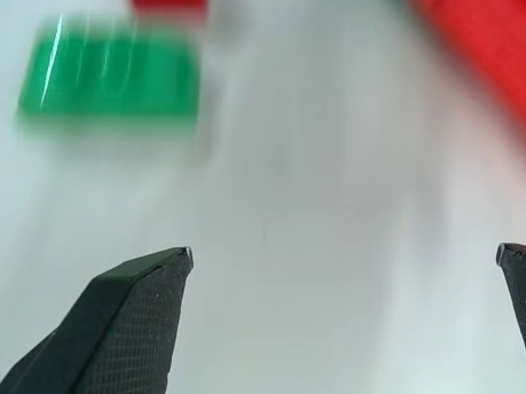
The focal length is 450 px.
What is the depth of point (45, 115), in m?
0.16
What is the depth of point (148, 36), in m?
0.17
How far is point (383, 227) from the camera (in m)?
0.18
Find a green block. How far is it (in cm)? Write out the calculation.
Location: (124, 70)
Edges: (29, 67), (200, 73)
Span in the image = √((200 − 29)² + (73 − 67)²) = 171 px
Physical span ≈ 6.1 cm
Distance = focal length × physical span / span in the image = 450 × 6.1 / 171 = 16.1 cm
